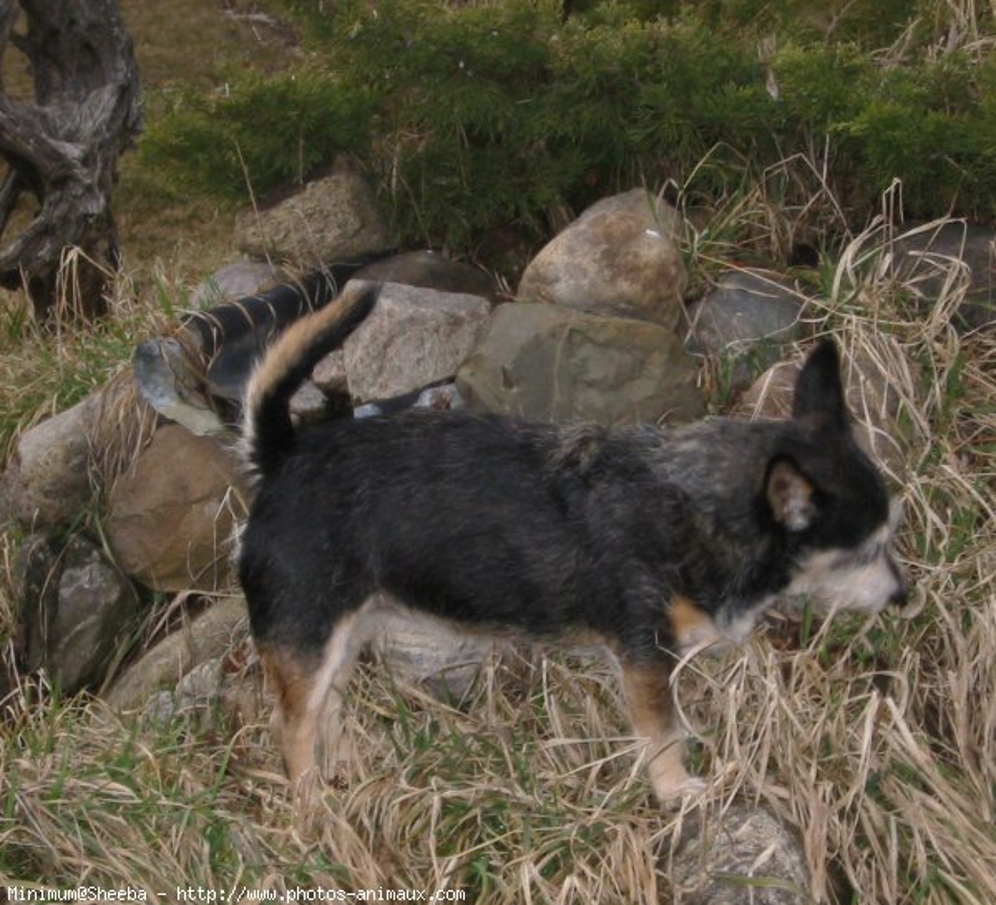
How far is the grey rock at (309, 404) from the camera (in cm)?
572.3
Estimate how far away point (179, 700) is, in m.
5.113
